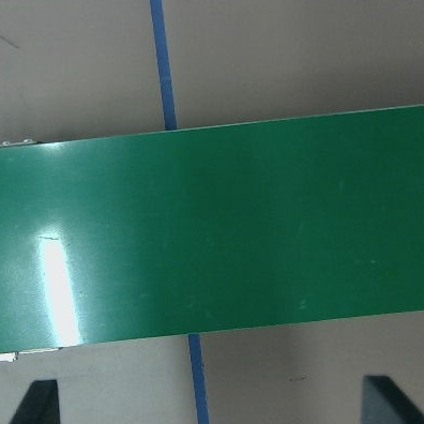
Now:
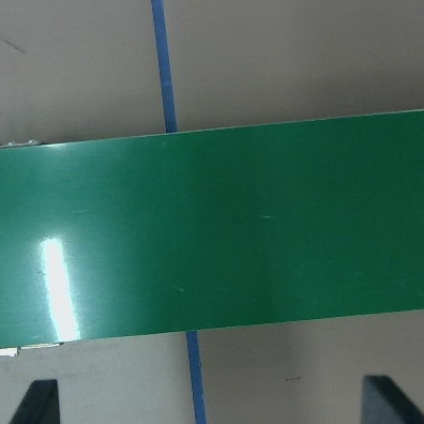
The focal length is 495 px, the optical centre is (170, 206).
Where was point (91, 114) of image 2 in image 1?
[88, 110]
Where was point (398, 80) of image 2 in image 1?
[404, 73]
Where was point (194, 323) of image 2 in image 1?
[196, 326]
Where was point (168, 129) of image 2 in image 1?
[167, 126]
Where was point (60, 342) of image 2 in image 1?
[60, 346]
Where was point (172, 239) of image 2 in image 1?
[173, 240]
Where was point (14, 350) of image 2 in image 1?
[12, 355]
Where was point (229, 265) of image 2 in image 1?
[232, 266]
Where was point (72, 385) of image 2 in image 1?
[72, 388]
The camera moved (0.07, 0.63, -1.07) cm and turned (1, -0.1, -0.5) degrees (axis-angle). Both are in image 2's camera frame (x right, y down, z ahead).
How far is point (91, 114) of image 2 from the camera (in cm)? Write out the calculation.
Same point in image 1: (88, 110)
Lens distortion: small
Without the rotation = (88, 110) rotated by (-1, 0.1, 0.5) degrees = (90, 118)
Parallax in y = 118 - 114 = 4 px, too small to triangulate
Estimated depth ≈ 43.9 cm
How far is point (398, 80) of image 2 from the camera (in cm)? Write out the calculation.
Same point in image 1: (404, 73)
Lens distortion: small
Without the rotation = (404, 73) rotated by (-1, 0.1, 0.5) degrees = (405, 84)
Parallax in x = 405 - 398 = 7 px, too small to triangulate
Estimated depth ≈ 43.7 cm
